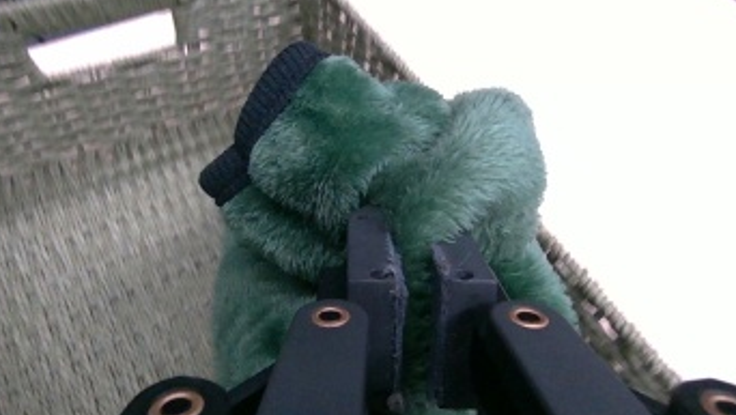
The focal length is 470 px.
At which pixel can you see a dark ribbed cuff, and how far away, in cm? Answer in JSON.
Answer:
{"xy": [263, 117], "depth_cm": 13.9}

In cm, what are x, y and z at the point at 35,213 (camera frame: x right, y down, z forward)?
(-21.4, 0.4, 29.4)

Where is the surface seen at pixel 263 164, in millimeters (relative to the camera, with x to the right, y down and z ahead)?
(-29, -12, 129)

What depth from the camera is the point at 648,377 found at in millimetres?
195

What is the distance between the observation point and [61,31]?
253 millimetres

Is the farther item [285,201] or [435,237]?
[285,201]

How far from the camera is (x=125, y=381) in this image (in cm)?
25.1

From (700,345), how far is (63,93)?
445mm

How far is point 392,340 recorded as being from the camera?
3.21 inches

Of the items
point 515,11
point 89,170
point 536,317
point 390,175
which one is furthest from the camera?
point 515,11

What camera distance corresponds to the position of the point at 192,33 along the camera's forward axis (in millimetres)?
297

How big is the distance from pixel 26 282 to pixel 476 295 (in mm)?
295

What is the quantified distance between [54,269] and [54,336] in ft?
0.139

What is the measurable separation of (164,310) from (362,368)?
0.249 metres

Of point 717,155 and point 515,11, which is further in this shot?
point 515,11

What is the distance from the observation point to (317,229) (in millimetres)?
129

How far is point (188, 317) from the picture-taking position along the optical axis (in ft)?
0.900

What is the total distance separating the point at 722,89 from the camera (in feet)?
1.537
